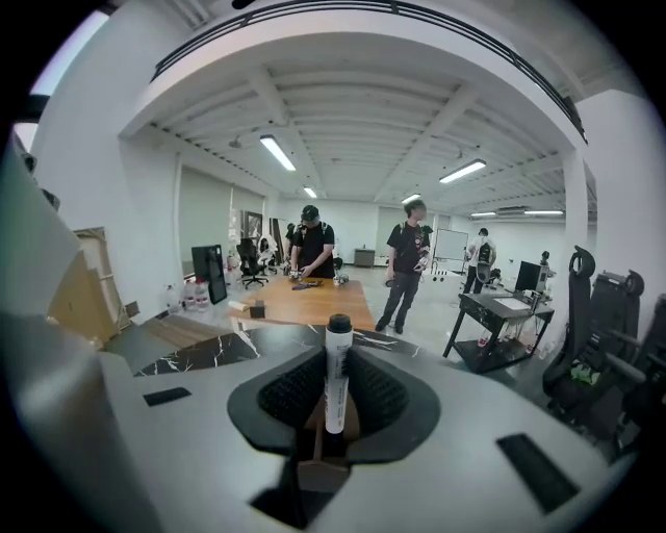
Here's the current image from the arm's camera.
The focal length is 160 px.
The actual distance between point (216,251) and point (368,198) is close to 459.7 centimeters.
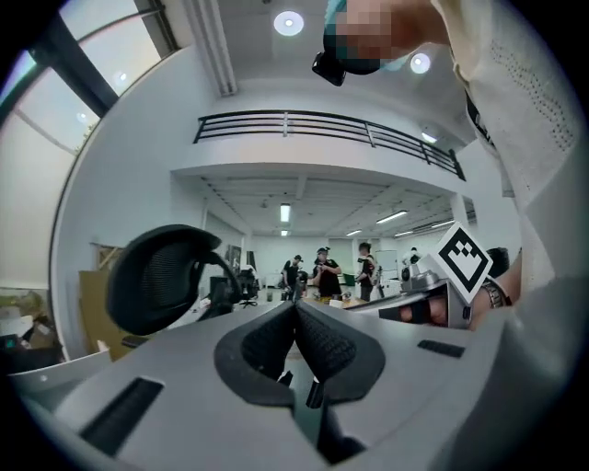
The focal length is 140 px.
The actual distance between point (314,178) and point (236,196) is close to 193.1 centimeters.
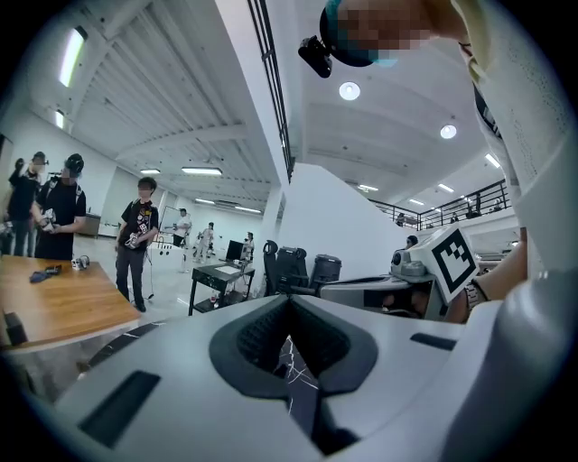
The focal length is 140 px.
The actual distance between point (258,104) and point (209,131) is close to 117.7 centimeters.
